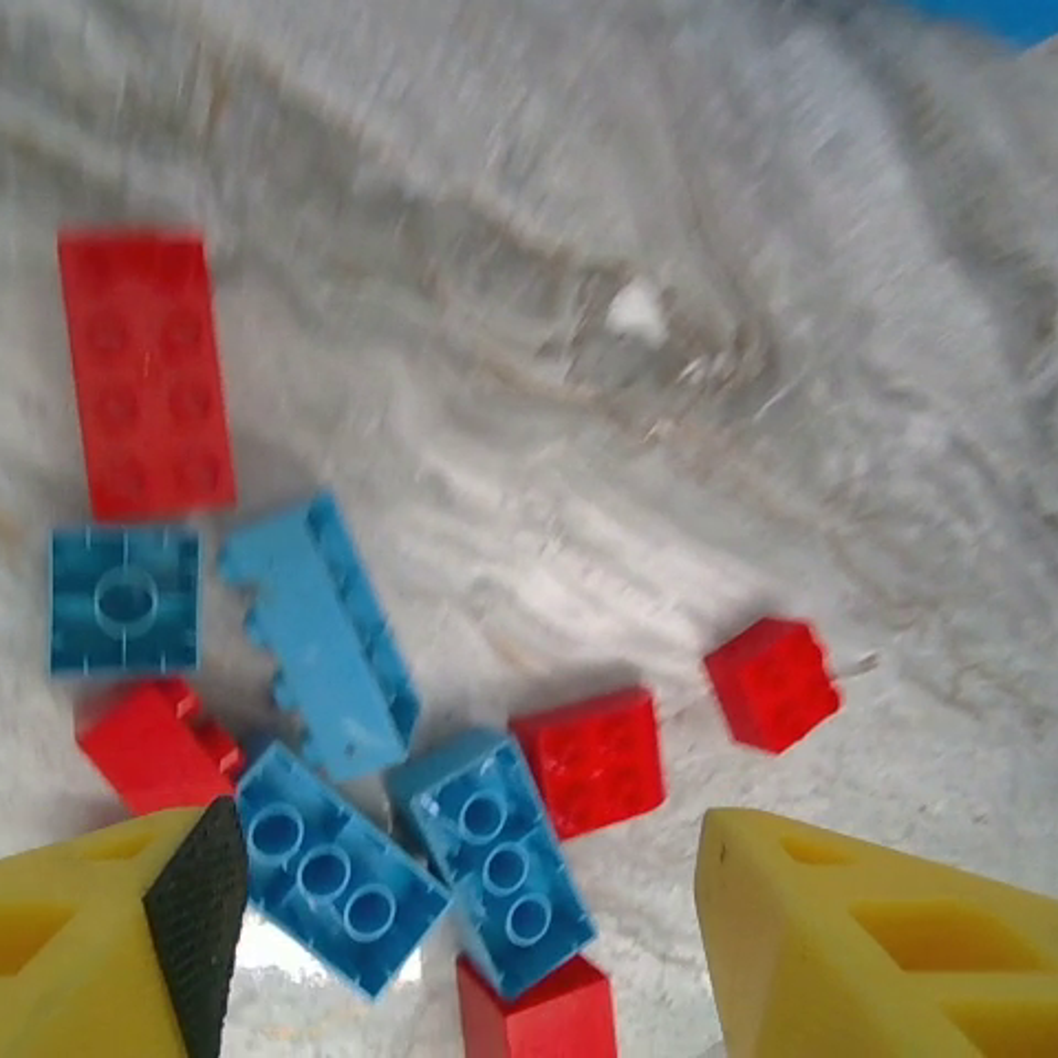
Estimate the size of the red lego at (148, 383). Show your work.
Actual size ~ 6.3 cm
Edge pixels: (129, 232), (165, 517)
Size in the image = sqrt((165 - 129)**2 + (517 - 232)**2) = 287 px
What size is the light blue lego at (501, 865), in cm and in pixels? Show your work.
Actual size ~ 6.5 cm
Edge pixels: (441, 747), (553, 968)
Size in the image = sqrt((553 - 441)**2 + (968 - 747)**2) = 248 px
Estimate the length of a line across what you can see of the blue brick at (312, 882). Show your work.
Actual size ~ 3.0 cm
Edge pixels: (278, 923), (365, 821)
Size in the image = sqrt((365 - 278)**2 + (923 - 821)**2) = 134 px
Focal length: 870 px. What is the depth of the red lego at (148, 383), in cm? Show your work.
Distance = focal length * actual size / size in the image = 870 * 6.3 / 287 = 19.1 cm
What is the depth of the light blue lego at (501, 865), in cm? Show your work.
Distance = focal length * actual size / size in the image = 870 * 6.5 / 248 = 22.8 cm
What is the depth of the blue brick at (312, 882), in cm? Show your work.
Distance = focal length * actual size / size in the image = 870 * 3.0 / 134 = 19.5 cm
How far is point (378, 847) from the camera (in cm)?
21.3
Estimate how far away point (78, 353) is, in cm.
18.7
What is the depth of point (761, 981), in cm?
7.4
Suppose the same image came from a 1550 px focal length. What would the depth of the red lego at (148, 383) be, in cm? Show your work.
Distance = focal length * actual size / size in the image = 1550 * 6.3 / 287 = 34.0 cm
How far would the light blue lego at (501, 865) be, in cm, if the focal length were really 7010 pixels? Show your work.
Distance = focal length * actual size / size in the image = 7010 * 6.5 / 248 = 183.7 cm
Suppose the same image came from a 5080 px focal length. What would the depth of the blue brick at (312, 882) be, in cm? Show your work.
Distance = focal length * actual size / size in the image = 5080 * 3.0 / 134 = 113.7 cm
